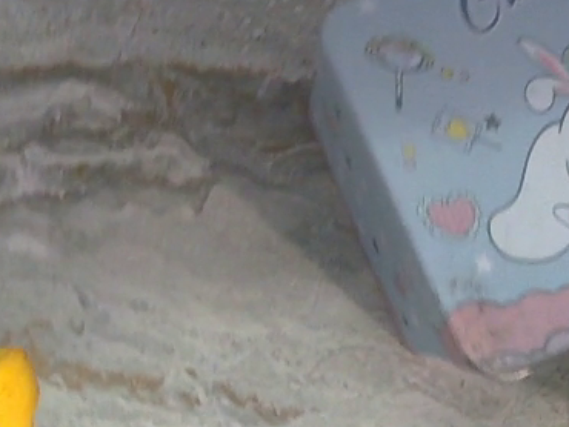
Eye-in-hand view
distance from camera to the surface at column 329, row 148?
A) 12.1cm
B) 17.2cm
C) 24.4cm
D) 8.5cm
C

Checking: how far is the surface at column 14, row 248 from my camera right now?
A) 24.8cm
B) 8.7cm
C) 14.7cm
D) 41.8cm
A

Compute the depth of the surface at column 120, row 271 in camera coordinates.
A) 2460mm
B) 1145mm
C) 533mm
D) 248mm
D

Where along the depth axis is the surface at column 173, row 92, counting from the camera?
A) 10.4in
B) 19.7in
A

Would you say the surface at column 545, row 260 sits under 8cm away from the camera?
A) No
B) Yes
A

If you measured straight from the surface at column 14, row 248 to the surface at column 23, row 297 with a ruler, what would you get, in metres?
0.020m.

